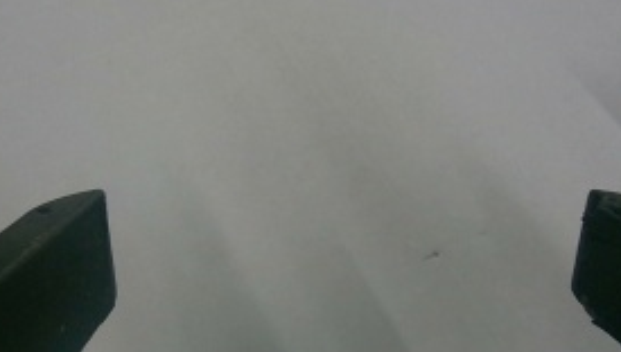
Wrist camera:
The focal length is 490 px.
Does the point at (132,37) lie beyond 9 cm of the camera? Yes.
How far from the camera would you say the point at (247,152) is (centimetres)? ~16.3 cm.
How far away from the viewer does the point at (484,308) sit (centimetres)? ~14.7 cm.
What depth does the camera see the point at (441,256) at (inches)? ~6.0 in.
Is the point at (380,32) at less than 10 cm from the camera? No.
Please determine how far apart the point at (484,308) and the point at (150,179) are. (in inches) ~4.4 in.
